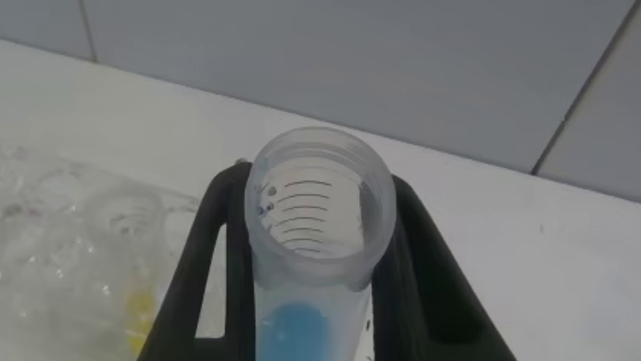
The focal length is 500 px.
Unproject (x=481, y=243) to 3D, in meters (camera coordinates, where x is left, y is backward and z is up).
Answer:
(-0.110, -0.355, -0.044)

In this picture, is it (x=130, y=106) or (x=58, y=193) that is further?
(x=130, y=106)

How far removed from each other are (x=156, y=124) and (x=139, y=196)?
0.09 metres

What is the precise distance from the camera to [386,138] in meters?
0.43

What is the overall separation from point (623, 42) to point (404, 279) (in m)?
0.31

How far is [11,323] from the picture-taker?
0.27 metres

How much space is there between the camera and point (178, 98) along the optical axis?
0.44 metres

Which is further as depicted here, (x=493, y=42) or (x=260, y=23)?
(x=260, y=23)

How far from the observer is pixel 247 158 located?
39.2 centimetres

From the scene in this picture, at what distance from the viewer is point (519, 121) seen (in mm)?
386

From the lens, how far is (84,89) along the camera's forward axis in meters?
0.44

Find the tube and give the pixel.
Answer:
(309, 231)

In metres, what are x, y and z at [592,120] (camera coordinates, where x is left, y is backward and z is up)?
(-0.189, -0.371, 0.042)

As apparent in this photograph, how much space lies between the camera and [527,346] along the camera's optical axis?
30.2 cm

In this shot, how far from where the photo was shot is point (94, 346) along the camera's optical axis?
265 mm

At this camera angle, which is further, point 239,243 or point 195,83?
point 195,83

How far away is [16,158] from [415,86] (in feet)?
1.04

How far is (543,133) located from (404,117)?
0.10 metres
